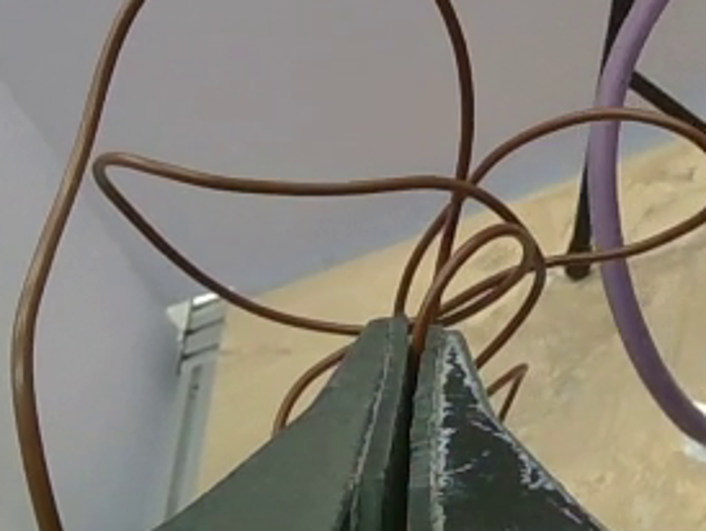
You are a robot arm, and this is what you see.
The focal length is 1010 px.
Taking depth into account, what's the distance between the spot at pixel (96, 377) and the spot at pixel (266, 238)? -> Between the spot at pixel (96, 377) and the spot at pixel (266, 238), the distance is 0.173 meters.
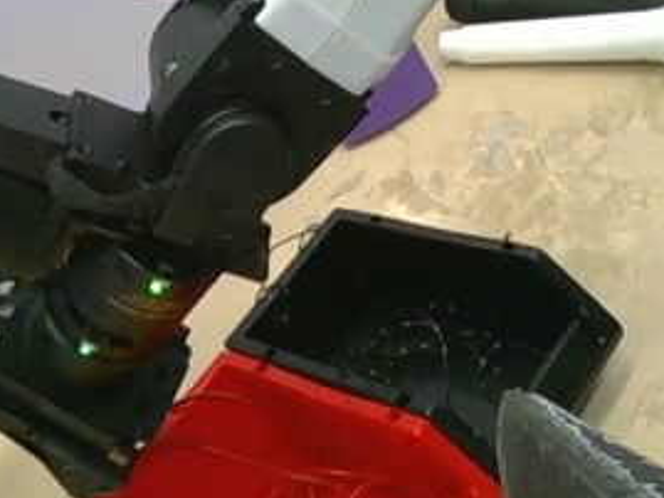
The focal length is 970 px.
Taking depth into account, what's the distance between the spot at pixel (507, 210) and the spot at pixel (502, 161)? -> Between the spot at pixel (507, 210) and the spot at pixel (502, 161), the distance is 0.055 meters.
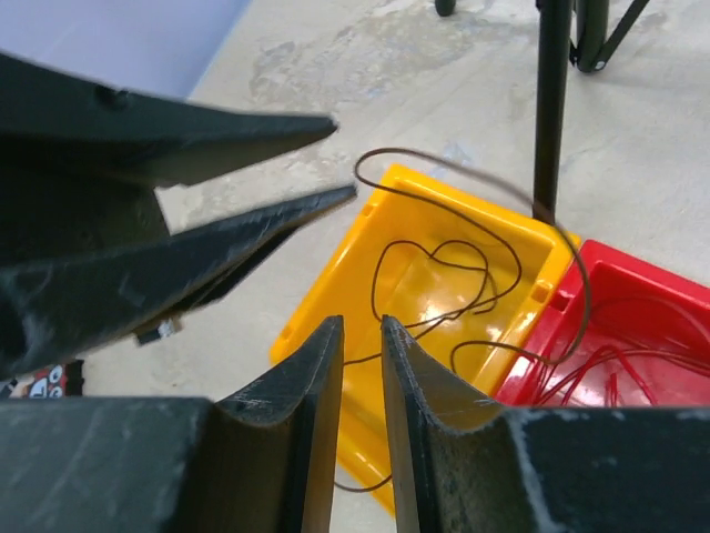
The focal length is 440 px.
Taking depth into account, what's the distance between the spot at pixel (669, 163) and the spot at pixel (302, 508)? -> Between the spot at pixel (669, 163) and the spot at pixel (302, 508), the distance is 0.315 meters.
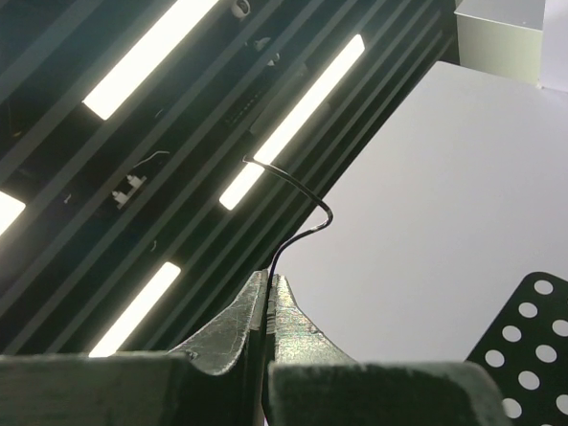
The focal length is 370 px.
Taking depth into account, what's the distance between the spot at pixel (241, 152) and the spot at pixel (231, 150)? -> Between the spot at pixel (241, 152) and the spot at pixel (231, 150), the distance is 0.060 meters.
